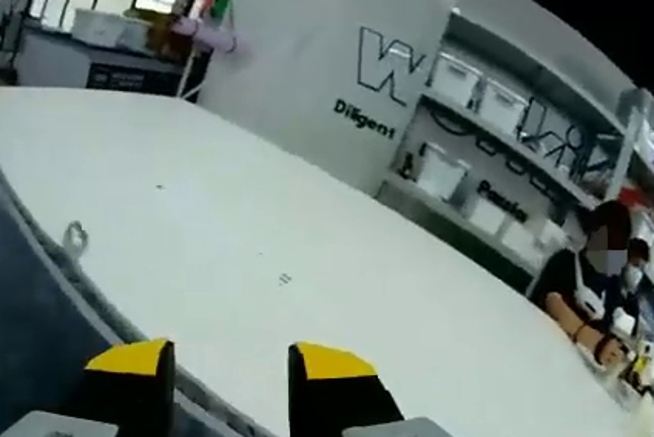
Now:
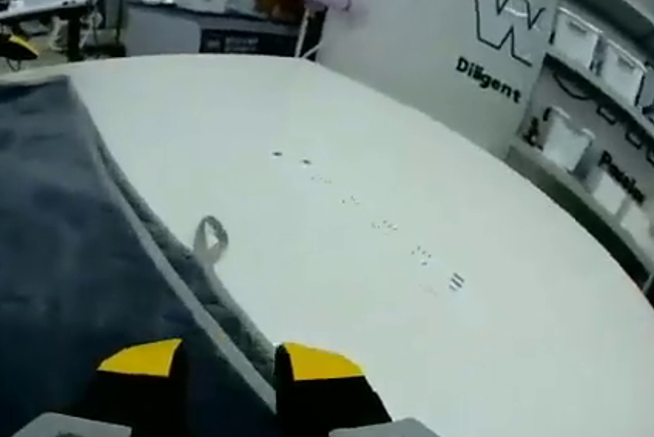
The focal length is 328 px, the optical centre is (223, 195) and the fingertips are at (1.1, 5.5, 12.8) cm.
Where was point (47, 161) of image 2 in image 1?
out of view
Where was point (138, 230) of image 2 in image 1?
[29, 239]
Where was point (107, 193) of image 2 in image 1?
[4, 208]
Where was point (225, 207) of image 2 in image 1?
[93, 221]
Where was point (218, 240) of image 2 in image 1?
[81, 240]
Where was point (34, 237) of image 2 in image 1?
out of view
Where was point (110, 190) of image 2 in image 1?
[6, 205]
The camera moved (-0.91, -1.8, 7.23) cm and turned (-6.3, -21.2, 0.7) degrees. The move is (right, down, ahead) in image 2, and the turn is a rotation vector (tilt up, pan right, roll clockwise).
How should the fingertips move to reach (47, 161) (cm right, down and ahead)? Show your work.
Same point in image 1: out of view, so can't triangulate
Depth ≈ 26.4 cm
Right of the camera ≈ -15.9 cm
Down from the camera ≈ -3.1 cm
Offset = (right, down, depth) − fingertips = (-15.9, -3.1, 26.4) − (1.1, 5.5, 12.8) = (-17.0, -8.6, 13.6) cm
Between the fingers? no
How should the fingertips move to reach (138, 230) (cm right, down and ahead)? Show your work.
Same point in image 1: (29, 239)
Lens distortion: too large to triangulate
Depth ≈ 21.2 cm
Right of the camera ≈ -5.7 cm
Down from the camera ≈ 2.3 cm
Offset = (right, down, depth) − fingertips = (-5.7, 2.3, 21.2) − (1.1, 5.5, 12.8) = (-6.8, -3.2, 8.4) cm
Between the fingers? no
